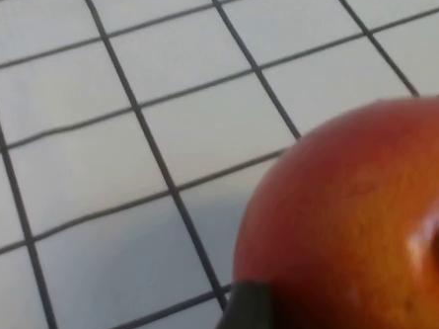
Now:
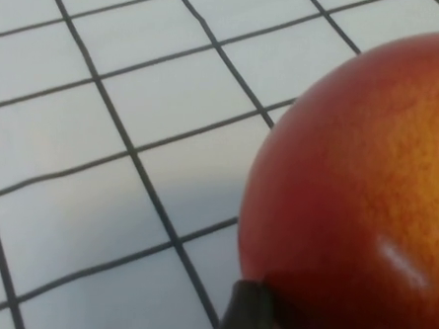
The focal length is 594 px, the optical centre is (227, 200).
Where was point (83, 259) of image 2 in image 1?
[91, 205]
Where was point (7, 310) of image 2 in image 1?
[24, 248]
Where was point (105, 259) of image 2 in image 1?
[110, 205]
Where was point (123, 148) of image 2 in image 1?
[128, 104]
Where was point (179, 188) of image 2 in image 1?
[178, 141]
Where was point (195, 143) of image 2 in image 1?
[194, 100]
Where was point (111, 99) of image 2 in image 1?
[118, 58]
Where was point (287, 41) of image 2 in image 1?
[284, 1]
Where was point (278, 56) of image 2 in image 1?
[275, 16]
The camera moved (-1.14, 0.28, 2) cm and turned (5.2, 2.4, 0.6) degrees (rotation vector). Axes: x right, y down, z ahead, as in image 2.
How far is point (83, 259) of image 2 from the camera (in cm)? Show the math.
Match in image 1: (91, 205)
Lens distortion: small
Corrected for the turn = (91, 205) rotated by (-5.2, -2.4, -0.6) degrees = (64, 261)
Parallax in x = 64 − 83 = -19 px
Pixels from centre = 64 − 227 = -163 px
Depth = (focal length × move right − pixels from centre × move ahead) ÷ parallax = (594 × (-1.14) − (-163) × 2) ÷ (-19) = (-677.16 − (-326)) ÷ (-19) = -351.16 ÷ (-19) = 18.5 cm
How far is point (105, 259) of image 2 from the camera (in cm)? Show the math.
Match in image 1: (110, 205)
Lens distortion: small
Corrected for the turn = (110, 205) rotated by (-5.2, -2.4, -0.6) degrees = (84, 261)
Parallax in x = 84 − 105 = -21 px
Pixels from centre = 84 − 227 = -143 px
Depth = (focal length × move right − pixels from centre × move ahead) ÷ parallax = (594 × (-1.14) − (-143) × 2) ÷ (-21) = (-677.16 − (-286)) ÷ (-21) = -391.16 ÷ (-21) = 18.6 cm
